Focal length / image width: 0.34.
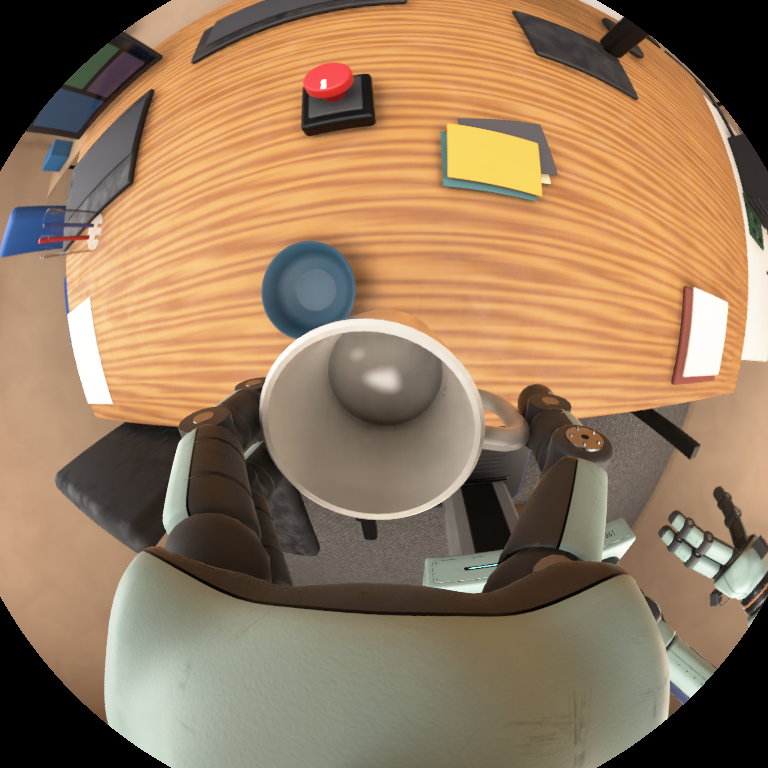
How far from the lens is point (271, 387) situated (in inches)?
3.71

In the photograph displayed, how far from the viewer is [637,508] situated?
1.458 m

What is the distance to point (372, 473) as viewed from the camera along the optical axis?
0.140m

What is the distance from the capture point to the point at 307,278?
0.316 m

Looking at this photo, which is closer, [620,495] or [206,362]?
[206,362]

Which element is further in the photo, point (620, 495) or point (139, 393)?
point (620, 495)

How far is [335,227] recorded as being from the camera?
0.972 ft

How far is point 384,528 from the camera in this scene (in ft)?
5.057

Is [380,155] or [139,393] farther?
[139,393]

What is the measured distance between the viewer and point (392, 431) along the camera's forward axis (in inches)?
7.15

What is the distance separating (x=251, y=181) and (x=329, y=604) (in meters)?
0.446

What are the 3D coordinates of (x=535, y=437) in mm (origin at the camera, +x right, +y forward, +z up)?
(69, 105, -24)

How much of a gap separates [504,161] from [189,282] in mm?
496

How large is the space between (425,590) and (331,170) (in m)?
0.400

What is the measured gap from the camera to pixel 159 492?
11.44 inches

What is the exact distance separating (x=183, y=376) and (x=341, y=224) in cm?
37.9

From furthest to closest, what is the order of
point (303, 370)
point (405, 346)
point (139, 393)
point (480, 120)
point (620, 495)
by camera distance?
point (620, 495), point (139, 393), point (480, 120), point (405, 346), point (303, 370)

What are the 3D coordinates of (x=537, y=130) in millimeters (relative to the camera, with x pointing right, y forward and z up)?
(215, 201, 355)

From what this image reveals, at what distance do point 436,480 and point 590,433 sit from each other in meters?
0.071

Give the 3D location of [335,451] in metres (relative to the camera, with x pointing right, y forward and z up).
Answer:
(-0.028, 0.146, -0.038)

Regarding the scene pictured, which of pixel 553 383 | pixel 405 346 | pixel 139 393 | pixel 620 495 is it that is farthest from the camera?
pixel 620 495

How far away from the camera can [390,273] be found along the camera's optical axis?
0.315m

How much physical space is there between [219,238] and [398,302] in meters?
0.291
